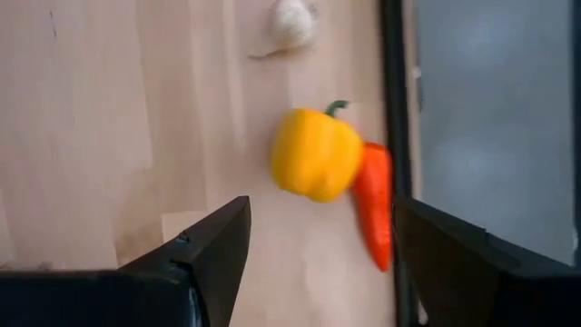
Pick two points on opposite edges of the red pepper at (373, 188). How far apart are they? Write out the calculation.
Real size: about 12.2 cm
Edges: (373, 143), (373, 259)
Size in pixels = 259 - 143 = 116 px
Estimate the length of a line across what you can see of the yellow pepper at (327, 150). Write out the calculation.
Real size: about 7.4 cm
Edges: (279, 132), (360, 162)
Size in pixels = sqrt((360 - 279)^2 + (162 - 132)^2) = 86 px
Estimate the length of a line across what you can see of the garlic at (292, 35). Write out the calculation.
Real size: about 3.9 cm
Edges: (270, 26), (309, 43)
Size in pixels = sqrt((309 - 270)^2 + (43 - 26)^2) = 43 px
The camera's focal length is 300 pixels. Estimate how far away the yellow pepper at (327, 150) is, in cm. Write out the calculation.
Depth = focal length * real size / size in pixels = 300 * 7.4 / 86 = 25.8 cm
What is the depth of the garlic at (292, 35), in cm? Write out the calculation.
Depth = focal length * real size / size in pixels = 300 * 3.9 / 43 = 27.2 cm
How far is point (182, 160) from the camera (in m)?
0.293
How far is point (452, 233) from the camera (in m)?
0.073
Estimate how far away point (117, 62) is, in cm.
28.1
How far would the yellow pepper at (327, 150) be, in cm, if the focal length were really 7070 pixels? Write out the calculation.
Depth = focal length * real size / size in pixels = 7070 * 7.4 / 86 = 608.3 cm
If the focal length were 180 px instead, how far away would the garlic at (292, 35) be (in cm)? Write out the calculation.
Depth = focal length * real size / size in pixels = 180 * 3.9 / 43 = 16.3 cm
